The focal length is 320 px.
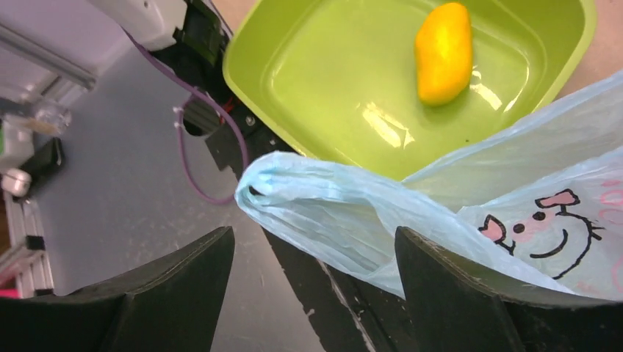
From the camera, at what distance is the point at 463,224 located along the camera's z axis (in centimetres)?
16.5

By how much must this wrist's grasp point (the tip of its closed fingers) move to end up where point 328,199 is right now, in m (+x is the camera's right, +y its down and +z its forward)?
(0.008, -0.016, 0.033)

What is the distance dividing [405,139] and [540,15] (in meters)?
0.180

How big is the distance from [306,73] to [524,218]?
350 mm

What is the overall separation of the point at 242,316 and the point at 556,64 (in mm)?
439

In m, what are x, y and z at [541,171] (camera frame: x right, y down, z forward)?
(0.127, -0.005, 0.179)

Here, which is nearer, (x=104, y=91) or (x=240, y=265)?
(x=240, y=265)

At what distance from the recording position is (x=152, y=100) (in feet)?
1.863

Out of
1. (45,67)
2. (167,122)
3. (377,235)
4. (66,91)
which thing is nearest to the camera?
(377,235)

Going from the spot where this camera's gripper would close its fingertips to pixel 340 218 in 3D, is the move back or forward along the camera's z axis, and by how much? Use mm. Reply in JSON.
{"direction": "forward", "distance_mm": 39}

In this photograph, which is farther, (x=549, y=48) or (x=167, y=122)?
(x=167, y=122)

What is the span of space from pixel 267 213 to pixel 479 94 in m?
0.297

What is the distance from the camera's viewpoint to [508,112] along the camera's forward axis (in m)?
0.344

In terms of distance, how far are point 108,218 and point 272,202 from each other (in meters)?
0.484

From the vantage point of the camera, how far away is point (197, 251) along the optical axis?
10.7 centimetres

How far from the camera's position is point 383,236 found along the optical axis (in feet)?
0.600

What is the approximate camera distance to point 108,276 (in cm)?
50.7

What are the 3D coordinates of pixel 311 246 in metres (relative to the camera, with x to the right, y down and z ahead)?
(-0.004, 0.039, 0.189)

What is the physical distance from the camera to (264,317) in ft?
1.288

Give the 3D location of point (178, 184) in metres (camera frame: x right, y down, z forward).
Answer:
(-0.218, 0.006, 0.497)

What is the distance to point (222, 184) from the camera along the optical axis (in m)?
0.465

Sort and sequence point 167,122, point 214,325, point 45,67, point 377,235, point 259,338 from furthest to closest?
point 45,67 → point 167,122 → point 259,338 → point 377,235 → point 214,325

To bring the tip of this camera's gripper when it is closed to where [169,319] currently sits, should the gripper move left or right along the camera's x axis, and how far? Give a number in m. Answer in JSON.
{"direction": "left", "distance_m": 0.038}

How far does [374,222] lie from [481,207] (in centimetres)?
6.8

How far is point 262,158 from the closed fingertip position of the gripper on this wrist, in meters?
0.072

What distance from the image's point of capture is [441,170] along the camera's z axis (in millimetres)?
189

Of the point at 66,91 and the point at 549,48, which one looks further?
the point at 66,91
